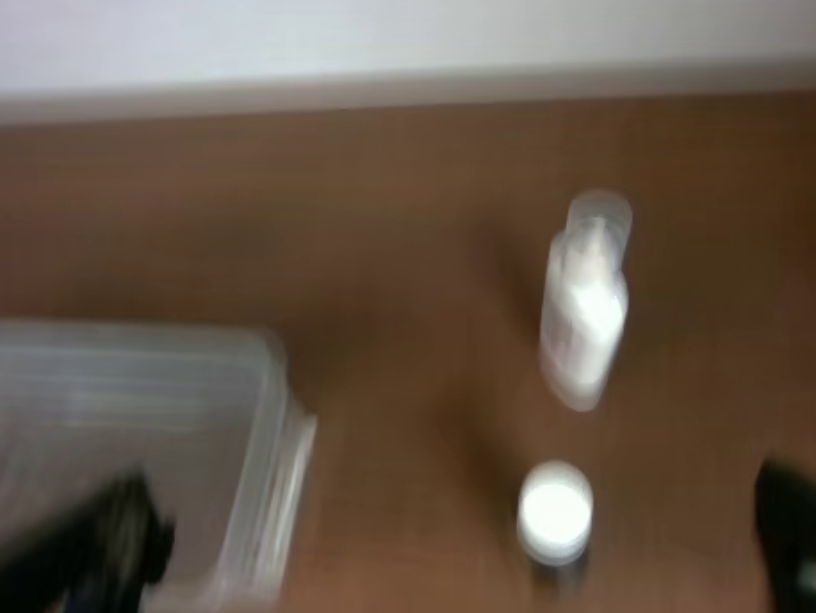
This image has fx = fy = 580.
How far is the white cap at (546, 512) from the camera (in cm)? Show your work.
Physical size ≈ 2.9 cm
Endpoints: (518, 510), (591, 517)
Size in pixels = √((591 − 518)² + (517 − 510)²) = 73 px
Distance = focal length × physical size / size in pixels = 580 × 2.9 / 73 = 23.0 cm
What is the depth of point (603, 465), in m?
0.35
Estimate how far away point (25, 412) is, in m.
0.41
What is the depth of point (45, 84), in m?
0.60
